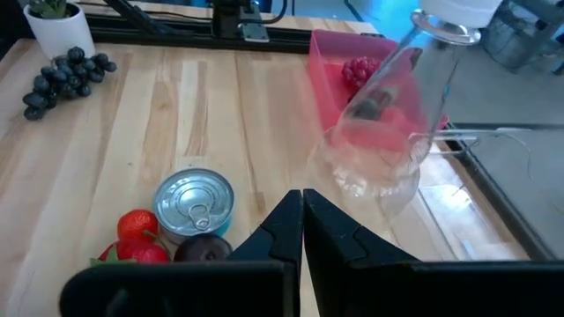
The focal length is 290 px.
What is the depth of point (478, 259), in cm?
37.2
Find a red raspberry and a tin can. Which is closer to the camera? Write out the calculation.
Red raspberry: pixel (359, 69), depth: about 53.2 cm
Tin can: pixel (195, 196), depth: about 31.9 cm
Compare the depths: 31.9 < 53.2
Closer: tin can
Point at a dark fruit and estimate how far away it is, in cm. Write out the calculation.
Pixel: (204, 246)
Edges: (178, 248), (230, 246)
Size in pixels = sqrt((230 - 178)^2 + (248 - 246)^2) = 52 px
Real size: about 4.8 cm
Depth = focal length * real size / size in pixels = 290 * 4.8 / 52 = 26.8 cm
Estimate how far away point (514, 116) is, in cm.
219.9
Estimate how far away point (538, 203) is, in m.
0.407
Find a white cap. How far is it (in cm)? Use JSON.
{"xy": [469, 13], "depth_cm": 11.9}
